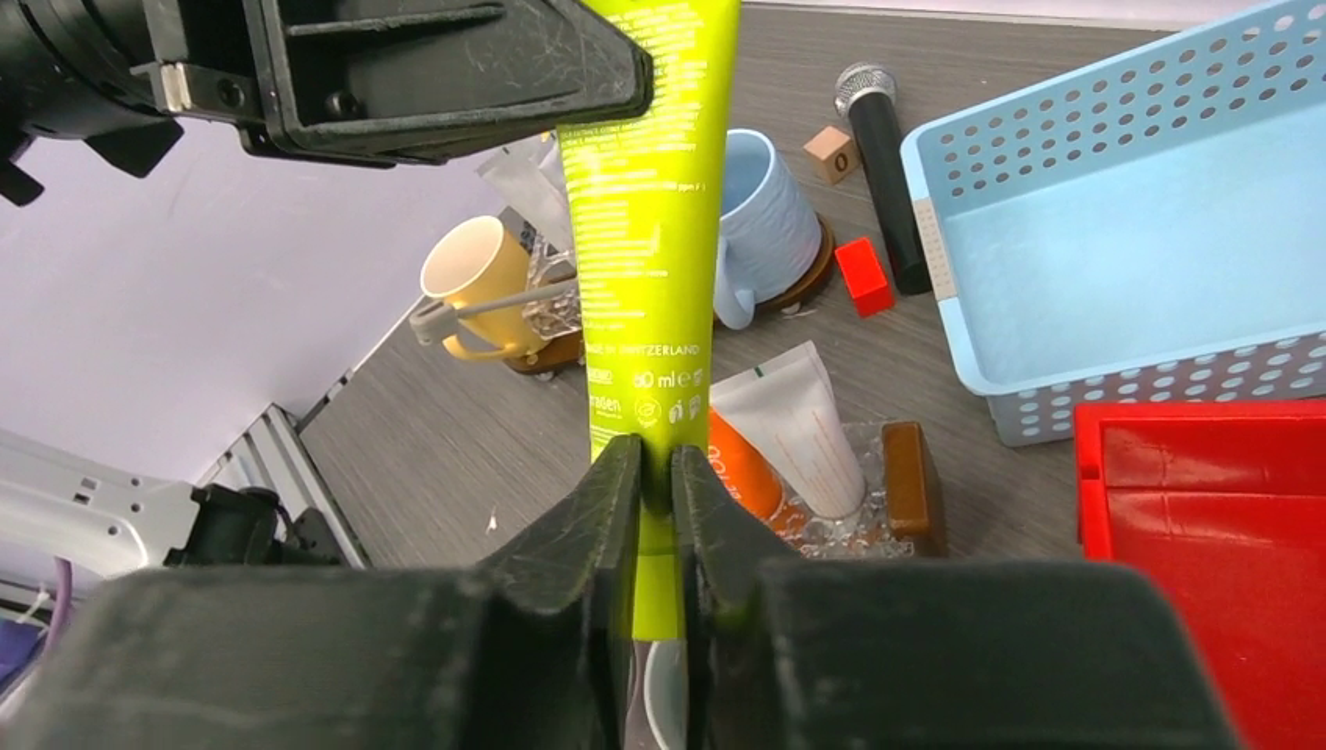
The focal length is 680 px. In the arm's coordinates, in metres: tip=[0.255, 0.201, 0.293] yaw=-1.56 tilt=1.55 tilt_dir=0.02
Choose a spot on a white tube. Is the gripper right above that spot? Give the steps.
White tube: at (776, 399)
Spot straight below the gripper: (652, 453)
Error right in the image: about 0.000 m
Error up in the image: about 0.088 m
Image right, in the arm's axes = (cos(yaw), sin(yaw)) = (cos(-1.56), sin(-1.56)) = (0.011, -1.000)
Image up, in the arm's axes = (-sin(yaw), cos(yaw)) = (1.000, 0.011)
Move = error right * image right + error up * image up = 0.000 * (0.011, -1.000) + 0.088 * (1.000, 0.011) = (0.088, 0.001) m
Target = tip + move = (0.255, 0.201) + (0.088, 0.001) = (0.343, 0.202) m
Distance to move = sqrt(0.088^2 + 0.001^2) = 0.088 m
Lined up (within 0.02 m)? 0.088 >= 0.02, so no
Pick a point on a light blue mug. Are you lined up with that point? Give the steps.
Light blue mug: at (766, 225)
Spot straight below the gripper: (652, 453)
Error right in the image: about -0.010 m (measured parallel to the ground, though from here the point appears right of the landing spot)
Error up in the image: about 0.276 m
Image right, in the arm's axes = (cos(yaw), sin(yaw)) = (cos(-1.56), sin(-1.56)) = (0.011, -1.000)
Image up, in the arm's axes = (-sin(yaw), cos(yaw)) = (1.000, 0.011)
Move = error right * image right + error up * image up = -0.010 * (0.011, -1.000) + 0.276 * (1.000, 0.011) = (0.276, 0.013) m
Target = tip + move = (0.255, 0.201) + (0.276, 0.013) = (0.531, 0.214) m
Distance to move = sqrt(0.276^2 + 0.013^2) = 0.276 m
Lined up (within 0.02 m)? 0.276 >= 0.02, so no
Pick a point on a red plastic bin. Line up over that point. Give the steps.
Red plastic bin: at (1200, 472)
Spot straight below the gripper: (652, 453)
Error right in the image: about 0.165 m
Error up in the image: about 0.083 m (measured parallel to the ground, though from here the point appears below the landing spot)
Image right, in the arm's axes = (cos(yaw), sin(yaw)) = (cos(-1.56), sin(-1.56)) = (0.011, -1.000)
Image up, in the arm's axes = (-sin(yaw), cos(yaw)) = (1.000, 0.011)
Move = error right * image right + error up * image up = 0.165 * (0.011, -1.000) + 0.083 * (1.000, 0.011) = (0.085, -0.164) m
Target = tip + move = (0.255, 0.201) + (0.085, -0.164) = (0.340, 0.037) m
Distance to move = sqrt(0.085^2 + (-0.164)^2) = 0.185 m
Lined up before the move (within 0.02 m)? 0.185 >= 0.02, so no
